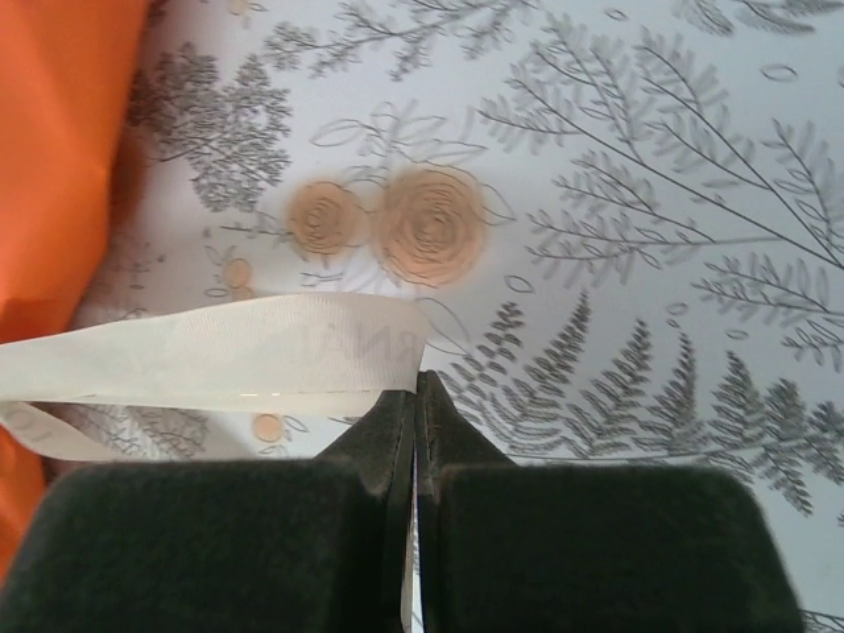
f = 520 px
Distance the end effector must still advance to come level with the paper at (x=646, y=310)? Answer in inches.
0.7 inches
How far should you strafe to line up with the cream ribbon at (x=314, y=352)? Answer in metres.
left: 0.025 metres
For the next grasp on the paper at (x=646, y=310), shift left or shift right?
right
